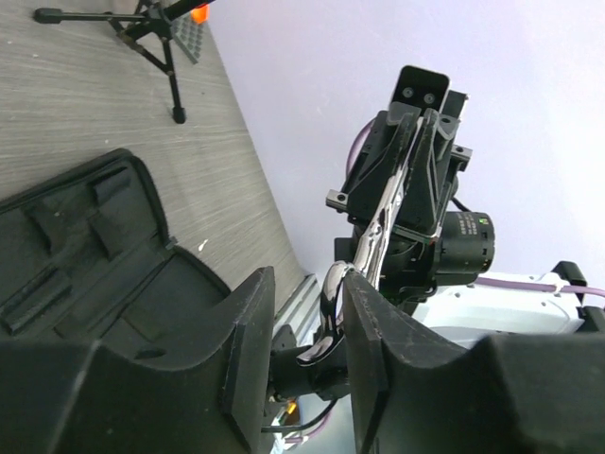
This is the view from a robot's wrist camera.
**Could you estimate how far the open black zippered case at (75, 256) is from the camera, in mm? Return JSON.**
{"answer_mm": 327}

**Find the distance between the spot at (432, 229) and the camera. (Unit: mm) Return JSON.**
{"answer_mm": 257}

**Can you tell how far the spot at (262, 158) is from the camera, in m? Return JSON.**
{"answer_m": 0.797}

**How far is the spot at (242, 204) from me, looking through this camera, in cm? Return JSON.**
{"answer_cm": 64.8}

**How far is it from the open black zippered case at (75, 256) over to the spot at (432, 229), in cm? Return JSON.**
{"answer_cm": 27.3}

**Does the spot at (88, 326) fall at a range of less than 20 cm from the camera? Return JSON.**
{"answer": false}

